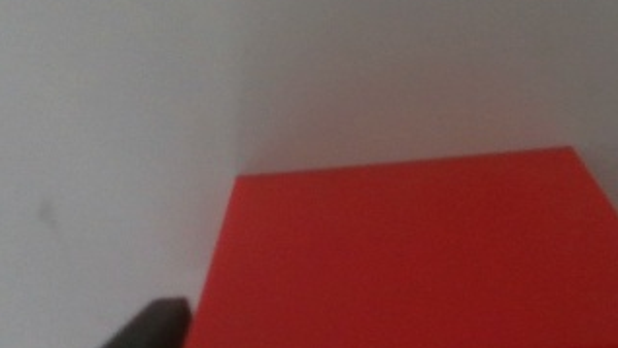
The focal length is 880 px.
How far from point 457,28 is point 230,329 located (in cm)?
5.2

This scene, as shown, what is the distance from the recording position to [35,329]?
13.3cm

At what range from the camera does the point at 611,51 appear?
117mm

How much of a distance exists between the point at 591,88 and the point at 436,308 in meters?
0.047

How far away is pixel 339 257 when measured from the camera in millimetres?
101

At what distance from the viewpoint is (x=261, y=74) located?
120 millimetres

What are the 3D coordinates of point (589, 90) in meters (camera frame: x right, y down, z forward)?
(0.039, -0.012, 0.119)

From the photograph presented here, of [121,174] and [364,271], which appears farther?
[121,174]

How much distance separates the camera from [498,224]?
104mm

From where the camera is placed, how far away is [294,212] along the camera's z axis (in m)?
0.119

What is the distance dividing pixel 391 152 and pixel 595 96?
3.0 centimetres

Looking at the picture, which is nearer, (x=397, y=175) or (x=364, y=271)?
(x=364, y=271)

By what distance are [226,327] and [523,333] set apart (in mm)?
30

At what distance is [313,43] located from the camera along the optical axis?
118mm

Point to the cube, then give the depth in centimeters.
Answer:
[430,292], 9.3 centimeters

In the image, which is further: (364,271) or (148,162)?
(148,162)

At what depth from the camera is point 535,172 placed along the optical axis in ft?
0.406

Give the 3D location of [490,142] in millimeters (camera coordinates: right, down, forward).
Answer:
(26, -4, 123)
